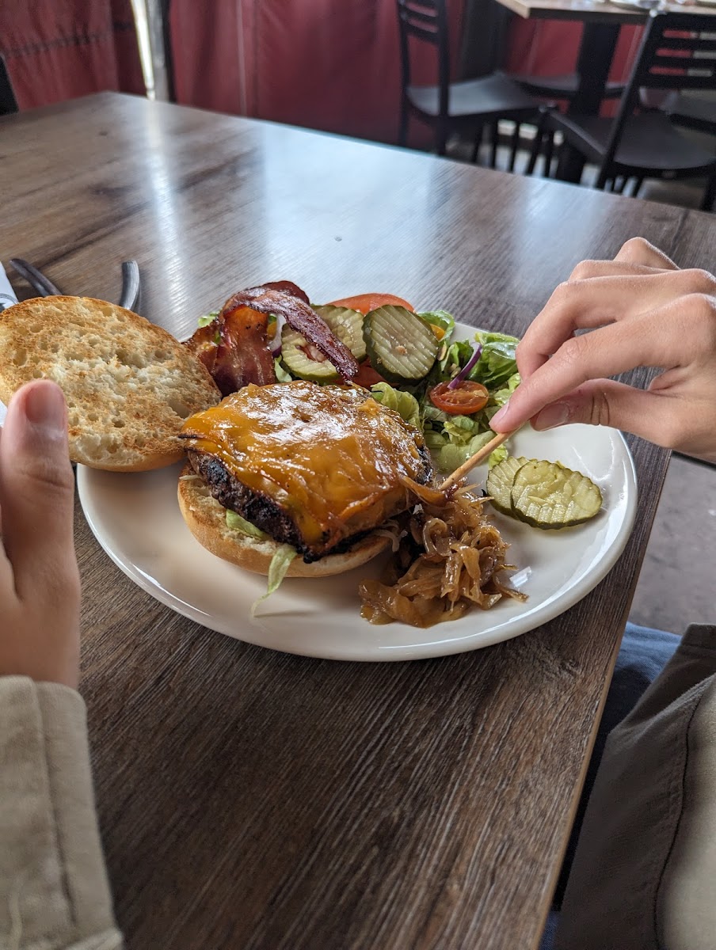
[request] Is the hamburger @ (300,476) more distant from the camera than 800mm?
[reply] nope
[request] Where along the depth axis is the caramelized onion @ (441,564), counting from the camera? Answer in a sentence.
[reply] It's roughly 423mm from the lens.
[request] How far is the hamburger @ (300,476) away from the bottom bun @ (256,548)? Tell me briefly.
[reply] Straight line: 38mm.
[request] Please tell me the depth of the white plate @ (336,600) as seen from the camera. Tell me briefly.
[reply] About 421mm.
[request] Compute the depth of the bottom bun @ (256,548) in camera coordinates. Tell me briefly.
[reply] Close to 418mm.
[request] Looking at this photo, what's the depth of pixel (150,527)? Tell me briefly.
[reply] About 443mm from the camera.
